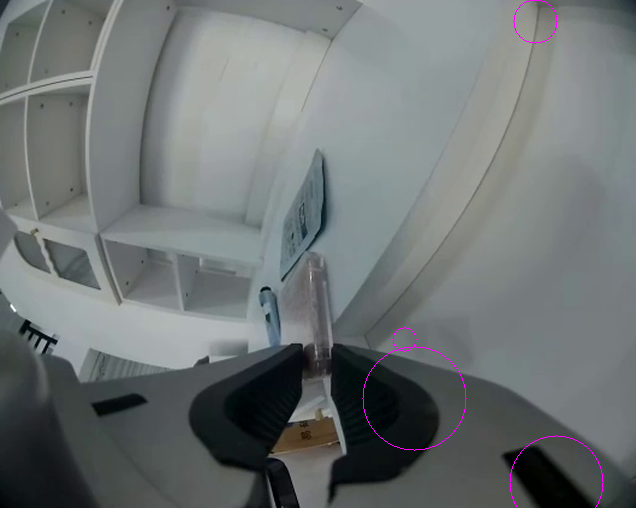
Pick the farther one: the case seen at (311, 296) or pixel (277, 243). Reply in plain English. I'd go with pixel (277, 243).
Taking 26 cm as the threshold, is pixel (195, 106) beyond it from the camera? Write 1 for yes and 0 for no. 1
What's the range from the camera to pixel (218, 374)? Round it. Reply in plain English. The depth is 6 cm.
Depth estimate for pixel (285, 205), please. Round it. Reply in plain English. Depth: 34 cm.
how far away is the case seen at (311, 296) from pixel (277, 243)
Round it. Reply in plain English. Roughly 24 cm.
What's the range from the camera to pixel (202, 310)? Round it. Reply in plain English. About 58 cm from the camera.
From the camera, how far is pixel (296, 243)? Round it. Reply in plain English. Maybe 20 cm.
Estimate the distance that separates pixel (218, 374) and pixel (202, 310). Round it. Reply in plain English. 66 cm
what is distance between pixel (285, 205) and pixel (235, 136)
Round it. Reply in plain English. 38 cm or so.
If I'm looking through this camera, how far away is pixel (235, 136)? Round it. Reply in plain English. Close to 49 cm.
